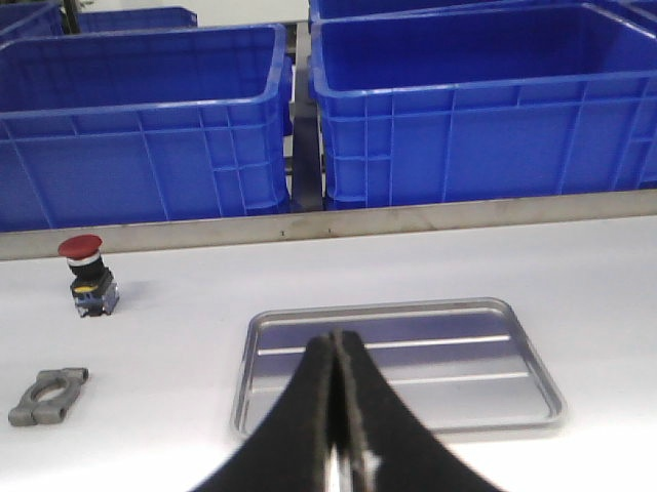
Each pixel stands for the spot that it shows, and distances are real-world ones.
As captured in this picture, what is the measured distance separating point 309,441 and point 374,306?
0.403m

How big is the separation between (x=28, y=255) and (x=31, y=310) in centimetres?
12.7

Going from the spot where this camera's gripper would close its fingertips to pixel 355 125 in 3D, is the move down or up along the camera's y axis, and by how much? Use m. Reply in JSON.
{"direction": "up", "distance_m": 0.150}

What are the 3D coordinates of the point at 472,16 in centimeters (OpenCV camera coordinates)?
(22.5, -33.3, 78.0)

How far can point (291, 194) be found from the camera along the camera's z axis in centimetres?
64.4

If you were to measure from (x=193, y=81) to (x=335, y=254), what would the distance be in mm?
420

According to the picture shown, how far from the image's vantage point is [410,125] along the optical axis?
549 mm

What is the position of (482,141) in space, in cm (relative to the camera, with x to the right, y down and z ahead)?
(17.5, -10.3, 56.5)

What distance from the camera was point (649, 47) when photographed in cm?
63.5

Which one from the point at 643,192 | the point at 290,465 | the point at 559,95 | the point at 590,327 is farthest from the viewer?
the point at 643,192

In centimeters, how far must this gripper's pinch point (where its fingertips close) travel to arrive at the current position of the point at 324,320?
35.6

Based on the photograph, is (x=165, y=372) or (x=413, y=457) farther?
(x=165, y=372)

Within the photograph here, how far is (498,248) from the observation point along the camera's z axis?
0.566m

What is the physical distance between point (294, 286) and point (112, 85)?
50.9 centimetres

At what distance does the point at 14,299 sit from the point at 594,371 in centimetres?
55.7

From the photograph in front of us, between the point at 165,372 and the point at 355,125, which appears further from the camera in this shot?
the point at 355,125

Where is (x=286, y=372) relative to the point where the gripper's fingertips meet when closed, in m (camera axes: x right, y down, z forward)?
(-0.034, 0.081, 0.296)

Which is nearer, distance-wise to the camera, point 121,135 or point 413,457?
point 413,457

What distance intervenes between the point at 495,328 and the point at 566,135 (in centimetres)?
25.5

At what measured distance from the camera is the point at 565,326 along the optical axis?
17.56 inches

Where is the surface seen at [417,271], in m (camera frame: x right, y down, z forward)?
(0.098, 0.039, 0.537)

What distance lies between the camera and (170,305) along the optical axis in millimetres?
511

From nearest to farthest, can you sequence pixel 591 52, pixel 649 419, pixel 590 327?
pixel 649 419 < pixel 590 327 < pixel 591 52

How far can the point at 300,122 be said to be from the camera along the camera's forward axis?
845 mm

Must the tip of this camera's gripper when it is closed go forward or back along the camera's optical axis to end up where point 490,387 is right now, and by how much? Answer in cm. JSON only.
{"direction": "forward", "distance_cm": 26.7}

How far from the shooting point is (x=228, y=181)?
1.917ft

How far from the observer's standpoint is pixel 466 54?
0.809 m
